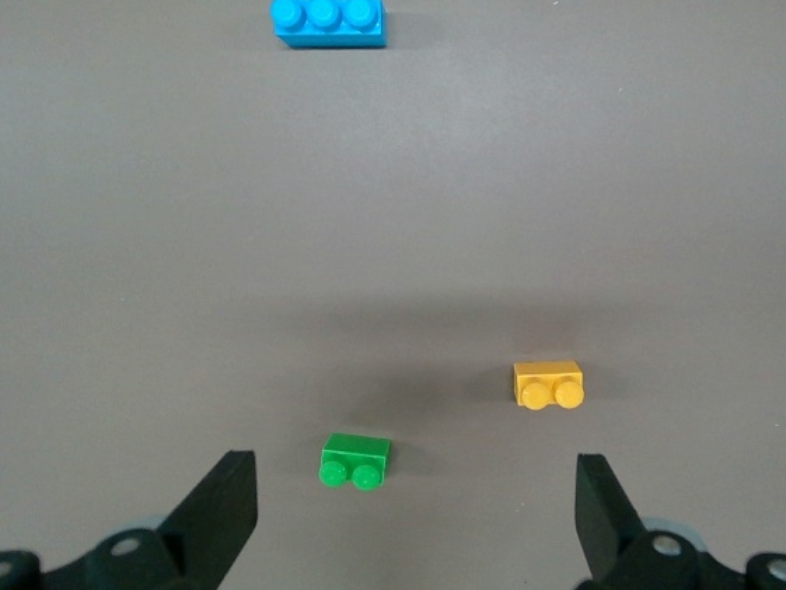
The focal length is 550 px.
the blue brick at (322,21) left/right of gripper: left
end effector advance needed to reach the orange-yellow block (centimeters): 34.3
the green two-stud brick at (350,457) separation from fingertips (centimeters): 39.5
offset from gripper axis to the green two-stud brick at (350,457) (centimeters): left 8.9; down 16.1
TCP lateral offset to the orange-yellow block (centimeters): right 9.5
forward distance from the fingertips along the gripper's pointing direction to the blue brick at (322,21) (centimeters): 32.3
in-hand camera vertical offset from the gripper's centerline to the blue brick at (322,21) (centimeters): up 24.0
